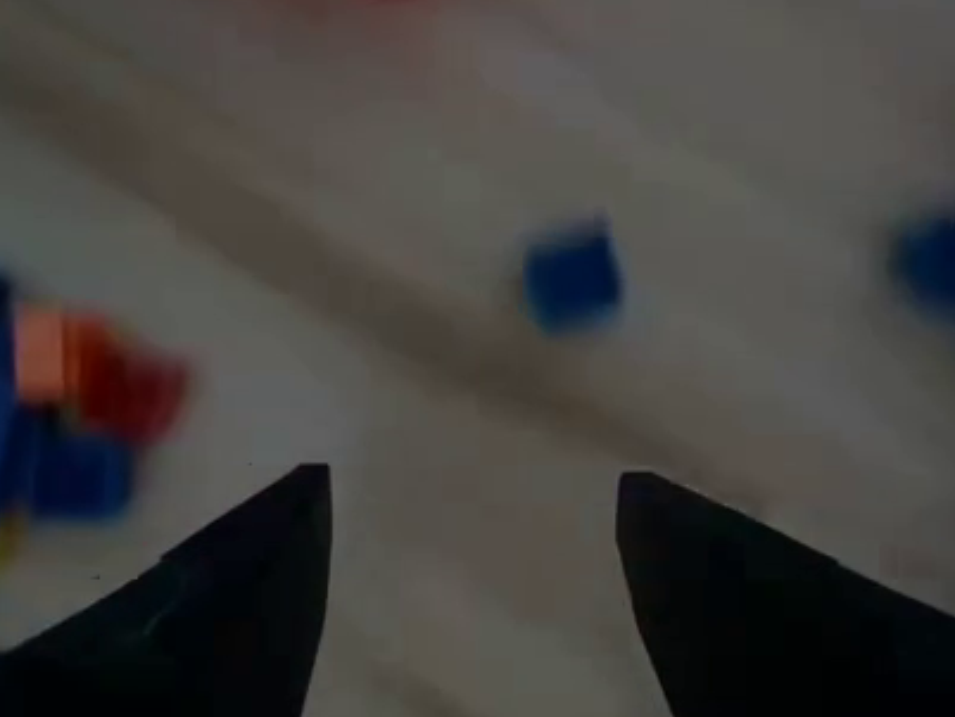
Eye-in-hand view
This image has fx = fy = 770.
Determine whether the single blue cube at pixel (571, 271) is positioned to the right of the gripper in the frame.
yes

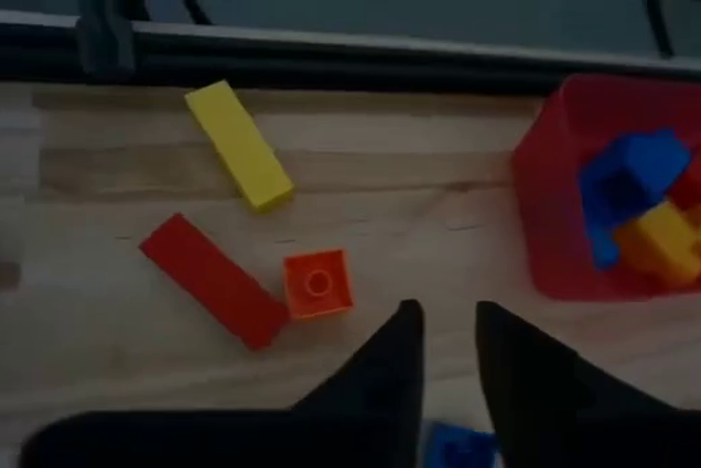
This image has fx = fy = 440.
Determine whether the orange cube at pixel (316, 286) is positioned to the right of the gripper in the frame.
no

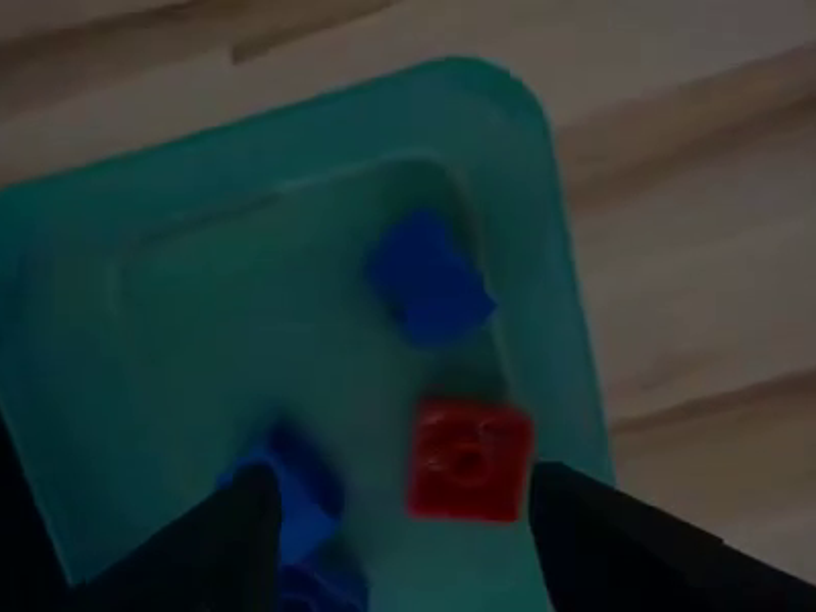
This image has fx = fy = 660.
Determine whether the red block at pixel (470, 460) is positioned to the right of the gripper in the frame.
yes

